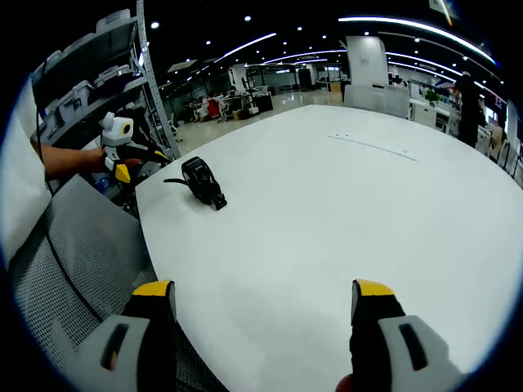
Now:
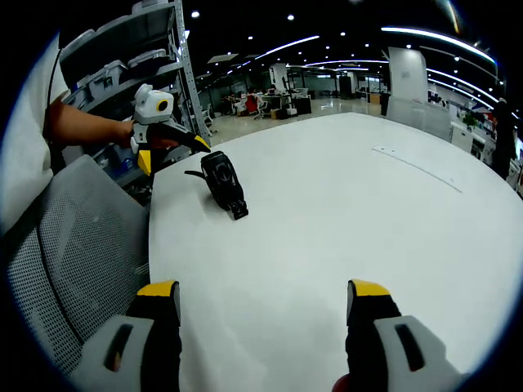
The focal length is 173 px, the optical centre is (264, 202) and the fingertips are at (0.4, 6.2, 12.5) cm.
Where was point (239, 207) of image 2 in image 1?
[219, 199]
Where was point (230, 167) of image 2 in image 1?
[206, 168]
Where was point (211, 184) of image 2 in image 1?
[193, 185]
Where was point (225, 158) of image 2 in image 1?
[202, 162]
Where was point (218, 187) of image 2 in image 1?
[199, 186]
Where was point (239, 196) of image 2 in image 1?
[217, 190]
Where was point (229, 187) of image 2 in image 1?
[208, 185]
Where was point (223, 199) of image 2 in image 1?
[205, 195]
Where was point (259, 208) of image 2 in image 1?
[238, 201]
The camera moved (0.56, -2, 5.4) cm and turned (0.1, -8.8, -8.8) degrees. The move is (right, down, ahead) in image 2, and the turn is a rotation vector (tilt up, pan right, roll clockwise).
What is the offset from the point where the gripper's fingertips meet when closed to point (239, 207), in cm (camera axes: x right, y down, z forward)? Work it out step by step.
Match in image 1: (219, 199)
Lens distortion: small
With the camera's turn undone = (219, 199) rotated by (-0.1, 8.8, 8.8) degrees = (247, 195)
Parallax in y = 195 − 207 = -12 px
Pixels from centre = 195 − 202 = -7 px
Depth = (focal length × move down − pixels from centre × move ahead) / parallax = (173 × (-2) − (-7) × 5.4) / (-12) = (-346 − (-37.8)) / (-12) = -308.2 / (-12) = 25.7 cm
Right of the camera = (x − centre x) × depth / focal length = (239 − 264) × 25.7 / 173 = -3.7 cm
Down from the camera = (y − centre y) × depth / focal length = (207 − 202) × 25.7 / 173 = 0.7 cm
From the fingertips = (right, down, depth) − fingertips = (-3.7, 0.7, 25.7) − (0.4, 6.2, 12.5) = (-4.1, -5.5, 13.2) cm
Is that point where the fingertips would close? no
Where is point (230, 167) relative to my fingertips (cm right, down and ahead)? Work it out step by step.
Match in image 1: (206, 168)
Lens distortion: too large to triangulate
Depth by eye ≈ 26.6 cm
Right of the camera ≈ -5.4 cm
Down from the camera ≈ -5.6 cm
From the fingertips = (right, down, depth) − fingertips = (-5.4, -5.6, 26.6) − (0.4, 6.2, 12.5) = (-5.8, -11.8, 14.1) cm
Is that point where the fingertips would close? no
